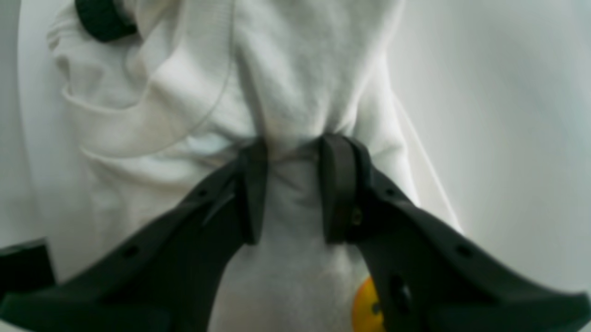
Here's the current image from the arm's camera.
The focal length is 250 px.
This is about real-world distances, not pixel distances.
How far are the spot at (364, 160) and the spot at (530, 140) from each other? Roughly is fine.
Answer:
about 81 mm
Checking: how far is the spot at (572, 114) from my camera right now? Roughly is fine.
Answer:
about 103 mm
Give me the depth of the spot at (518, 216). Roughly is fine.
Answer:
about 112 mm
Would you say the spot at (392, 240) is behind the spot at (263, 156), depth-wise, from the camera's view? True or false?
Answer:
false
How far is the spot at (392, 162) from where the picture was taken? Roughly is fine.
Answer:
about 116 mm
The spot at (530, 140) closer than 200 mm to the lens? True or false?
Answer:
true
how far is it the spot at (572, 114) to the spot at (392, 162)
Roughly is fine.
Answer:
about 76 mm
